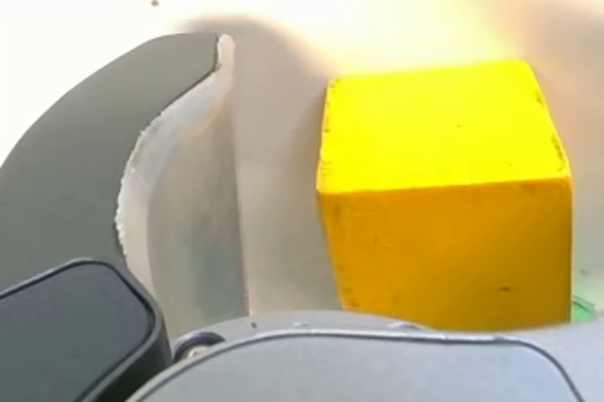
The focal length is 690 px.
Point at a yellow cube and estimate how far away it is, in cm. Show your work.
Pixel: (447, 191)
Edges: (322, 213), (570, 188)
Apparent size = sqrt((570 - 322)^2 + (213 - 188)^2) = 249 px
Physical size: about 3.9 cm
Distance = focal length * physical size / apparent size = 690 * 3.9 / 249 = 10.8 cm
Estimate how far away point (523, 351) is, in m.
0.057
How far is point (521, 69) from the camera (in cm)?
13.3
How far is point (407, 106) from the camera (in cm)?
13.1
